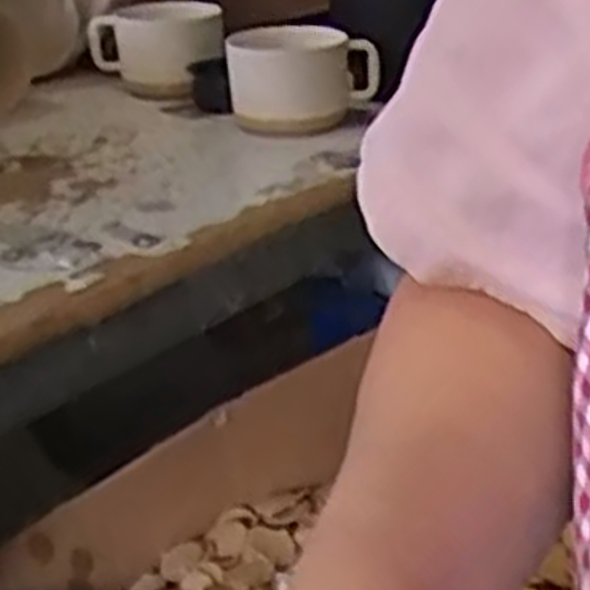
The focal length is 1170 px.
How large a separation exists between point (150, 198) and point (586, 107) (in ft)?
1.580

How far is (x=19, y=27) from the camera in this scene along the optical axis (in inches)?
40.02

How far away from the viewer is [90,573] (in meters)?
0.756

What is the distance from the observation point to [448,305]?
381 mm

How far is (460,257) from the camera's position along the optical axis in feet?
1.201

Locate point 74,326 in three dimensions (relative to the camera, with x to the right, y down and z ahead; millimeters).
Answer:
(-113, 17, 611)

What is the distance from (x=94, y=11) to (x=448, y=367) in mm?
766

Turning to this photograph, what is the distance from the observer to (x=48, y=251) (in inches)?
26.84

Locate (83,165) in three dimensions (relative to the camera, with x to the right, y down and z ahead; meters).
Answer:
(-0.149, -0.091, 0.848)

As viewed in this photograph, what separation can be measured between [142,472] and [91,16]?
0.455 meters

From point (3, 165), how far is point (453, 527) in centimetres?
63.7

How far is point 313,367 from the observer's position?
87.0 centimetres

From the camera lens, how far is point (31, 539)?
718 mm

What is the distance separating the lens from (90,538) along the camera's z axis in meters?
0.752

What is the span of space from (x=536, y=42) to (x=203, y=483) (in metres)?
0.551

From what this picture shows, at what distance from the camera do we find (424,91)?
1.189 ft

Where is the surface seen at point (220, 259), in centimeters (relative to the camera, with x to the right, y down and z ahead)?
(-4.3, -2.0, 68.5)
